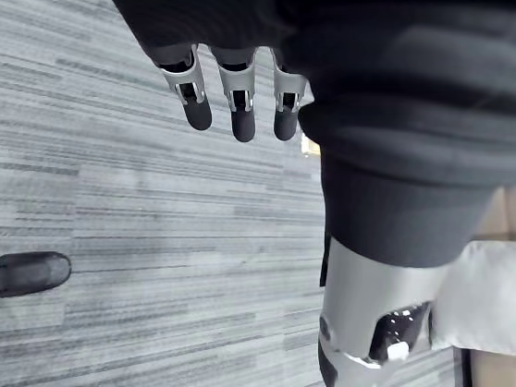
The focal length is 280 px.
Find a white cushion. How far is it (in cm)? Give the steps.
Location: (511, 304)
Edges: (504, 241), (505, 353)
Size in the image = √((505 - 504)² + (353 - 241)²) = 112 px
Real size ≈ 38.7 cm
Distance = focal length × real size / size in the image = 280 × 38.7 / 112 = 96.8 cm
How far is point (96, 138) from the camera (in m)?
0.545
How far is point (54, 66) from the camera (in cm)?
52.8
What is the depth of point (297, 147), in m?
0.791
